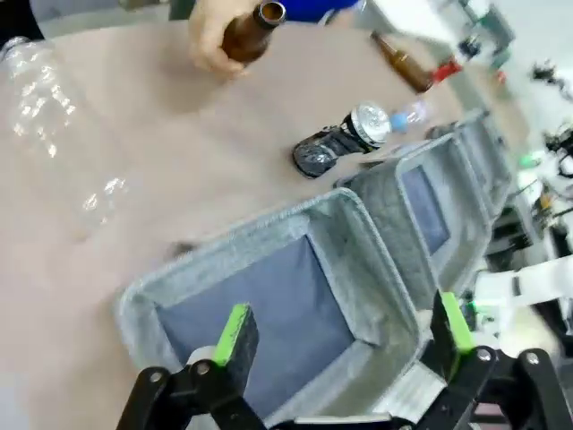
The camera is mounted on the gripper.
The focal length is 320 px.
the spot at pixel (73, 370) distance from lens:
0.23 metres
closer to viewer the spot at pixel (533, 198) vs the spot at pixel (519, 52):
the spot at pixel (533, 198)
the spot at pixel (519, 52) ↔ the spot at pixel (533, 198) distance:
1.51 metres
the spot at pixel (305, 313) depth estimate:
0.38 metres
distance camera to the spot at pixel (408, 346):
0.37 metres
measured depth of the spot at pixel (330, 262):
0.41 metres
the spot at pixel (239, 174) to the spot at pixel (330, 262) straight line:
0.16 metres
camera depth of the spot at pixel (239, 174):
0.39 metres
